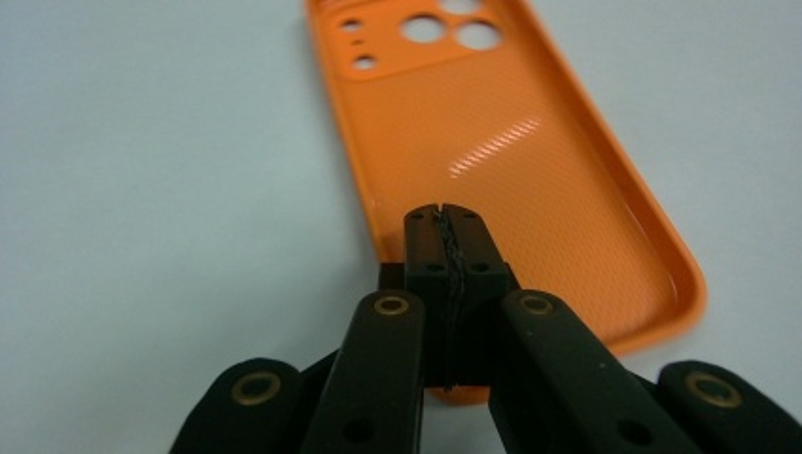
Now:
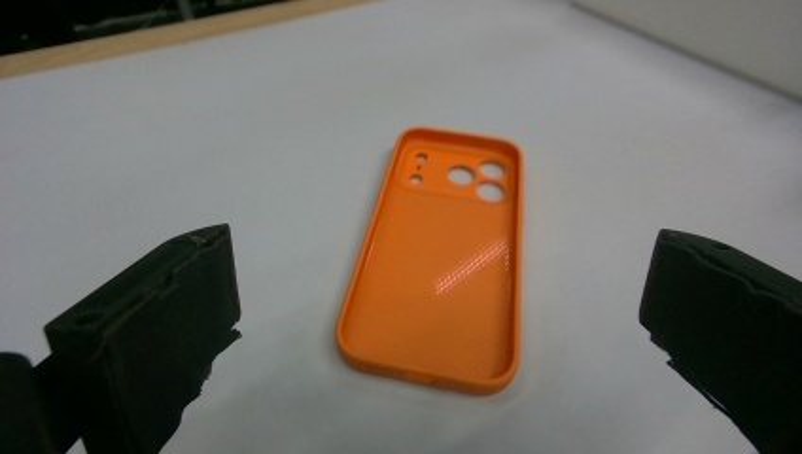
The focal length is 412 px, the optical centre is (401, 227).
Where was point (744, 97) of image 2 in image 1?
out of view
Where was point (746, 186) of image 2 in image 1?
out of view
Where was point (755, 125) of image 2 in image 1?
out of view
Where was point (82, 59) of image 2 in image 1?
out of view
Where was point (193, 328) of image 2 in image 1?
on the gripper
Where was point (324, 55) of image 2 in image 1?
out of view
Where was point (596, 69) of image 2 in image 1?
out of view
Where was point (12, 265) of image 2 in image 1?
out of view
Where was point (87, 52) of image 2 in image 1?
out of view
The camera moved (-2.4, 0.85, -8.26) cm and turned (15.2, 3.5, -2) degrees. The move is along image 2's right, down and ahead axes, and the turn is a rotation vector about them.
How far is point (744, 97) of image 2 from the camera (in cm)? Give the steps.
Same point in image 1: out of view, so can't triangulate
Depth by eye ≈ 31.9 cm
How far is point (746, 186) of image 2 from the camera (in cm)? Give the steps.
Same point in image 1: out of view, so can't triangulate
Depth by eye ≈ 25.0 cm
